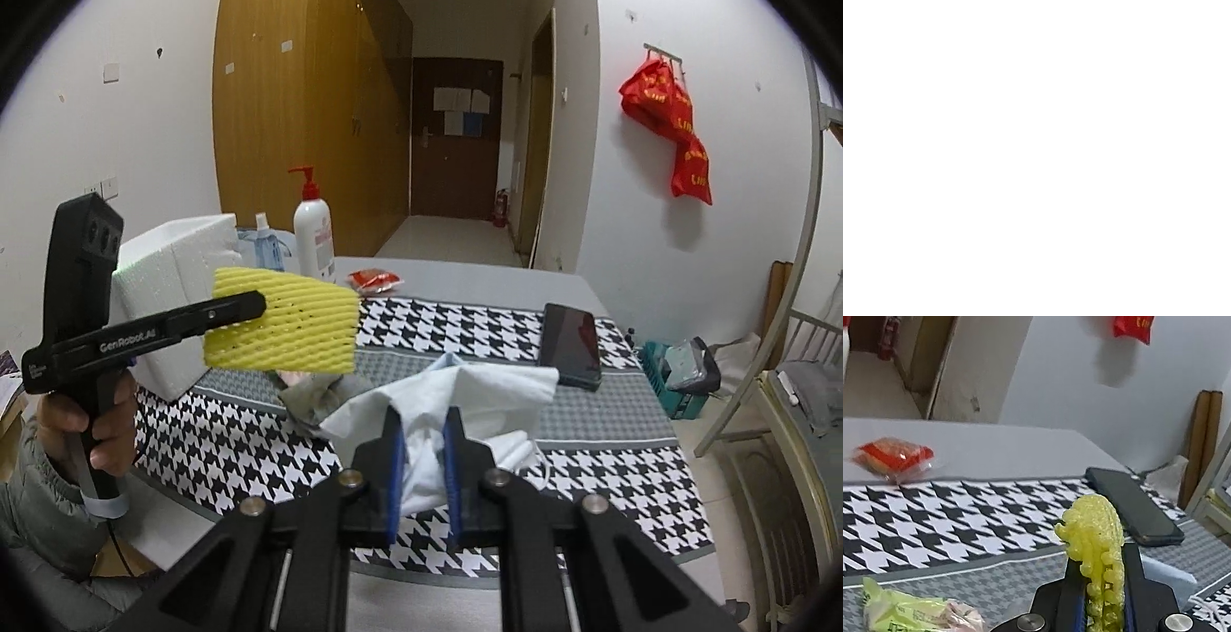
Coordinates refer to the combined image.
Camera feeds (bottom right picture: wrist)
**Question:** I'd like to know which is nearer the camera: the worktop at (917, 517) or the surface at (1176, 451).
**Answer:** The worktop at (917, 517) is closer.

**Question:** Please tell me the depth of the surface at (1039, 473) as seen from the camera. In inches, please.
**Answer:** About 19.0 inches.

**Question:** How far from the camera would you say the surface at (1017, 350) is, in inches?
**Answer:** 54.0 inches from the camera.

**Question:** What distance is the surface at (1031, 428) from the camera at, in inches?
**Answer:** Estimated at 24.2 inches.

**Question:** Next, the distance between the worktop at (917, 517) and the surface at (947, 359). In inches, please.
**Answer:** Best guess: 74.9 inches.

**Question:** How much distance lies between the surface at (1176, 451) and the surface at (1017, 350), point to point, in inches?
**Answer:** Around 57.5 inches.

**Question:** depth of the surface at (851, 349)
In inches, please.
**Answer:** It's 125.4 inches away.

